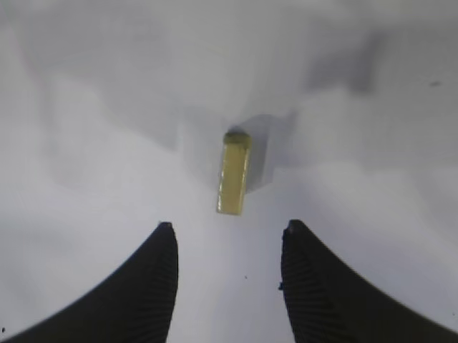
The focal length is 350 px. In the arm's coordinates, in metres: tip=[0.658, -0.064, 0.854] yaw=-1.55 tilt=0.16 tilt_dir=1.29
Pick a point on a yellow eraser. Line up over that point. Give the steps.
Yellow eraser: pixel (237, 143)
Going straight down, the gripper lands at: (236, 190)
Error right in the image ≈ 0.000 m
Error up in the image ≈ 0.020 m
Image right, in the arm's axes = (cos(yaw), sin(yaw)) = (cos(-1.55), sin(-1.55)) = (0.021, -1.000)
Image up, in the arm's axes = (-sin(yaw), cos(yaw)) = (1.000, 0.021)
Move = error right * image right + error up * image up = 0.000 * (0.021, -1.000) + 0.020 * (1.000, 0.021) = (0.020, 0.000) m
Goal = tip + move = (0.658, -0.064) + (0.020, 0.000) = (0.678, -0.064) m
Length of the move = sqrt(0.020^2 + 0.000^2) = 0.02000 m
Already lined up (within 0.02 m)? 0.02000 >= 0.02, so no
